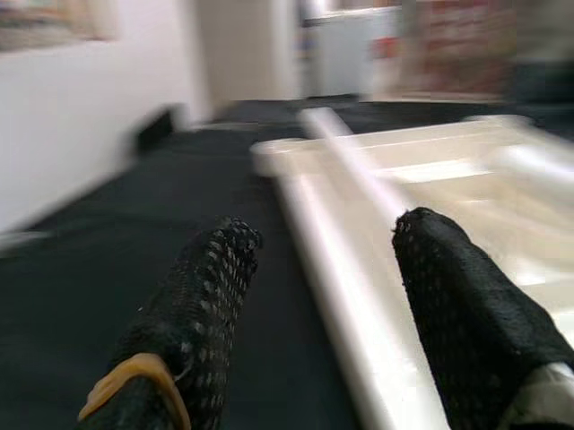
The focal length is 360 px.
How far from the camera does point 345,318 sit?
240mm

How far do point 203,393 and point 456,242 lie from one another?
0.187ft

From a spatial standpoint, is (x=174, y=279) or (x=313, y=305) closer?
(x=174, y=279)

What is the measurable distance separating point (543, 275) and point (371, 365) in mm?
157

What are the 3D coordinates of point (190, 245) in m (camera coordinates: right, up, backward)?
(-0.021, -0.008, -0.079)

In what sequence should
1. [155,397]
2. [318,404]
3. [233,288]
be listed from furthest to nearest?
[318,404] → [233,288] → [155,397]

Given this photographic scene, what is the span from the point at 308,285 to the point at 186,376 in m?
0.23

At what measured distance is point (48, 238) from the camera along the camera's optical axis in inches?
15.24

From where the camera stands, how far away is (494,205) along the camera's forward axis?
1.143 ft

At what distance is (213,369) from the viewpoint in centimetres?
6.4

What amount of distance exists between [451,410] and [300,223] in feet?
0.93

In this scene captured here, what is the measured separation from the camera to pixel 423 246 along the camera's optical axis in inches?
3.14

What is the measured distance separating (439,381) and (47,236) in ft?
1.42

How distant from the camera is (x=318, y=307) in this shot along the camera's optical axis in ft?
0.84

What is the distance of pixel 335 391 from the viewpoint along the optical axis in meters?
0.20

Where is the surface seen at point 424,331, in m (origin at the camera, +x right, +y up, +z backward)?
(0.029, -0.026, -0.077)

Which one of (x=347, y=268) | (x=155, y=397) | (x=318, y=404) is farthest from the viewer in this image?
(x=347, y=268)

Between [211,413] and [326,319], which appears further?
[326,319]

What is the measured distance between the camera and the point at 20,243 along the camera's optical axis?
38.0 centimetres

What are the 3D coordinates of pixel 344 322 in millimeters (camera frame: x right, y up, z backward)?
(37, -75, -237)

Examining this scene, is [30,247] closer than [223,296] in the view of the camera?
No

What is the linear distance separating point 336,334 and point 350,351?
18 millimetres

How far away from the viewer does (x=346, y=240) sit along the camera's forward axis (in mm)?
308
